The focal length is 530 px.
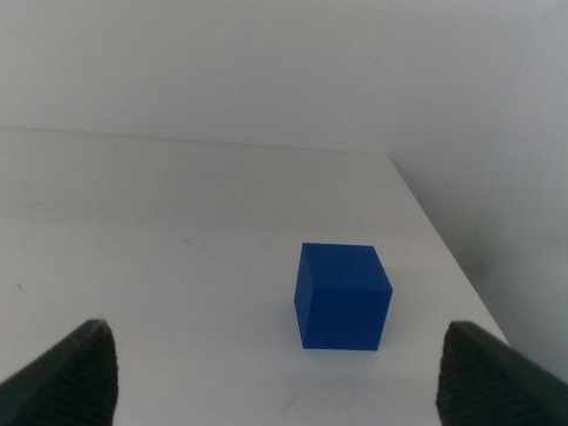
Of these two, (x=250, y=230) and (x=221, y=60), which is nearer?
(x=250, y=230)

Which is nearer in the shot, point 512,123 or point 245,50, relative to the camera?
point 245,50

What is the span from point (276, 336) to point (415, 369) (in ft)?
0.29

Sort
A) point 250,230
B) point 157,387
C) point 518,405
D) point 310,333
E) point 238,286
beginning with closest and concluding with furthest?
point 518,405, point 157,387, point 310,333, point 238,286, point 250,230

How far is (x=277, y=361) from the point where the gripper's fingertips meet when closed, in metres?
0.22

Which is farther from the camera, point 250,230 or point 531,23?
point 531,23

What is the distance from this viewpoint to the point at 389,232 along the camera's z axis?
19.59 inches

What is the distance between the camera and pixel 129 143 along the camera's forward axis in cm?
61.2

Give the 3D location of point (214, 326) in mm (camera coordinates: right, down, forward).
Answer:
(-46, 75, 353)

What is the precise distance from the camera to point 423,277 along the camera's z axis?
439 millimetres

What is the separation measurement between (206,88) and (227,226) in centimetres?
20.5

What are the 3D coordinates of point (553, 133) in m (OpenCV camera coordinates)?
(0.272, -0.081, 0.567)

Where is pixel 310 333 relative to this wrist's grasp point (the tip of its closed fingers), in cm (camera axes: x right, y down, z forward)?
(1.8, 4.3, 21.9)

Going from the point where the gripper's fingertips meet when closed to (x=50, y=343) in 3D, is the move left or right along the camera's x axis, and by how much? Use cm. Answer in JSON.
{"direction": "left", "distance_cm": 14.2}

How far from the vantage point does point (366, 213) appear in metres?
0.53

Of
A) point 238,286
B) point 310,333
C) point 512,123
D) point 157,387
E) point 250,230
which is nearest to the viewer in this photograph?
point 157,387

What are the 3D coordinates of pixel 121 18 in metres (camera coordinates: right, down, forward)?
(-0.172, -0.206, 0.557)

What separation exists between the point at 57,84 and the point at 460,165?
48.8 centimetres

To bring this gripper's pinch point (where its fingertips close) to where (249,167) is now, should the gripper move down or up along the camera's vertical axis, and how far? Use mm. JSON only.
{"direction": "up", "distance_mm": 83}

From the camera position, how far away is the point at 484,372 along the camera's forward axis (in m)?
0.10

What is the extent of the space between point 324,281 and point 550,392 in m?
0.24

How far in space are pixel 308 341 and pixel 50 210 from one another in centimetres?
26.4

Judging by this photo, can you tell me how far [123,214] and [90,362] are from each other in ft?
1.26

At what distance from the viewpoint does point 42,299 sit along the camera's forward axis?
354 mm

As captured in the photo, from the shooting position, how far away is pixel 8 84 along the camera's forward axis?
58.0 centimetres

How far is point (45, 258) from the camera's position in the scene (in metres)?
0.39

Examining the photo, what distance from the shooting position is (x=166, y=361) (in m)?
0.32
